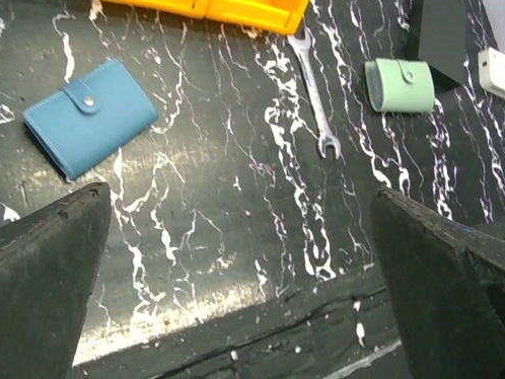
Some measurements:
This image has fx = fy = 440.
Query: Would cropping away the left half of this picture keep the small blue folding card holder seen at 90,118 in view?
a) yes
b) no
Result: b
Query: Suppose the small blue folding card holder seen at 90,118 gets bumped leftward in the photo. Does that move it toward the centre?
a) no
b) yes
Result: a
